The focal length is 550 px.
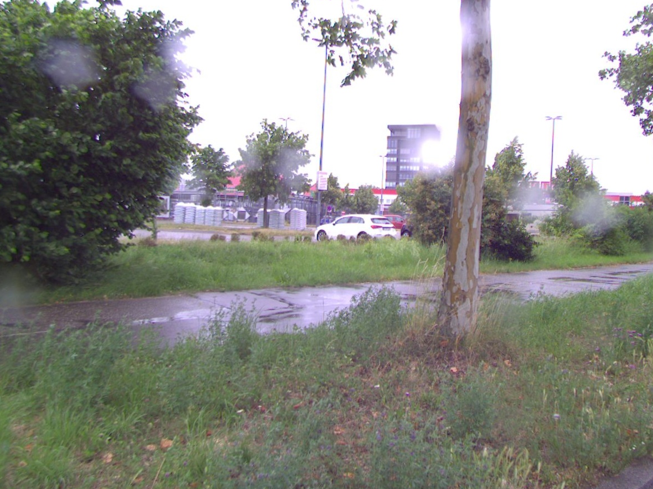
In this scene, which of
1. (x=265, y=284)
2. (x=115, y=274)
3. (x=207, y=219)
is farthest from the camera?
(x=207, y=219)

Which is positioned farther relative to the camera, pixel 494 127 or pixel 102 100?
pixel 102 100

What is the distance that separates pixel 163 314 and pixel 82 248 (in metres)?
2.14

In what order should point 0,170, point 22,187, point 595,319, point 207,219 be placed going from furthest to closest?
point 207,219 > point 22,187 > point 0,170 > point 595,319

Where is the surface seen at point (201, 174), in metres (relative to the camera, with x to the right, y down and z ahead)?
(-12.87, -6.99, 56.84)

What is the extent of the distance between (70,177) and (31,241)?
44.1 inches

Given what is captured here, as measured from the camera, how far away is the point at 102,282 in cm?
971

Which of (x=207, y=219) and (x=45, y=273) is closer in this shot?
(x=45, y=273)

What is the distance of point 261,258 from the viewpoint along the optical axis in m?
15.2

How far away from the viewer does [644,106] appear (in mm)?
16693

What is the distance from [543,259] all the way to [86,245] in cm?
1508

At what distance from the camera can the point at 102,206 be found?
8.97 metres

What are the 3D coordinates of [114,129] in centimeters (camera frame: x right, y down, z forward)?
(-403, -212, 1054)

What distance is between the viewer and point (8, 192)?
8.34m

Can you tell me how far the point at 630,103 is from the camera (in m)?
14.8

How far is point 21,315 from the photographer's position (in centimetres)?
736

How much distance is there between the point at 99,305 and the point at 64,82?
364 cm

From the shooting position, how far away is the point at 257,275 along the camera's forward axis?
42.1 ft

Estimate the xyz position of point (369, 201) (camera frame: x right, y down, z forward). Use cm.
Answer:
(627, -595, 7834)

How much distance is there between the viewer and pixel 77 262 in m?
10.2

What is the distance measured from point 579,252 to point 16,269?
19.0 metres

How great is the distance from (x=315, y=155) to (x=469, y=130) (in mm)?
34725
